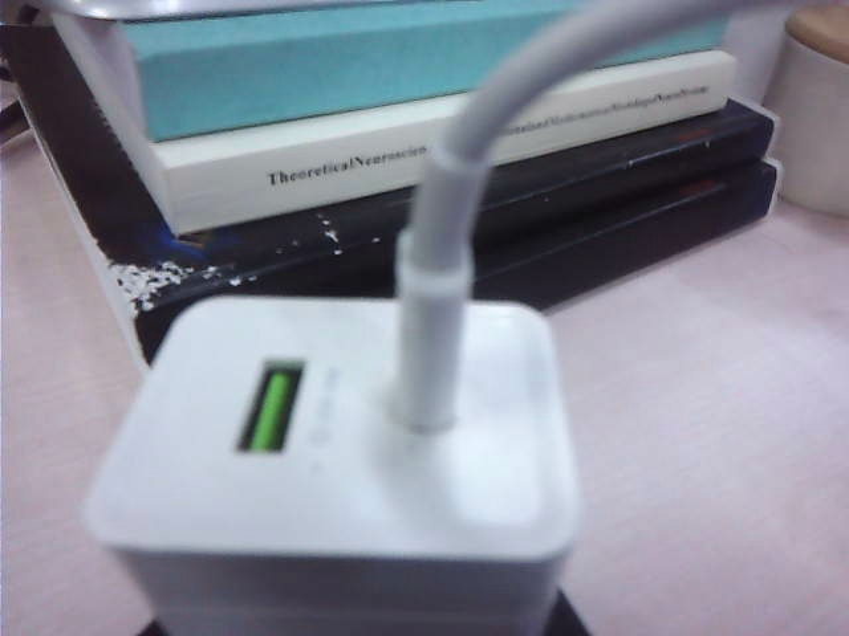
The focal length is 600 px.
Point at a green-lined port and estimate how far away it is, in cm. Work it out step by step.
Position in the image: (267, 427)
Opposite edges: (259, 451), (281, 366)
Span in pixels = sqrt((281 - 259)**2 + (451 - 366)**2) = 88 px
Actual span ~ 1.1 cm
Depth = focal length * actual span / span in pixels = 600 * 1.1 / 88 = 7.5 cm
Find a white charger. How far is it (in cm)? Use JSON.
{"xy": [328, 467], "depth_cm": 6.7}
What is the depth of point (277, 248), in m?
0.169
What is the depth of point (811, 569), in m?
0.167
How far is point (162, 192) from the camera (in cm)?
16.4
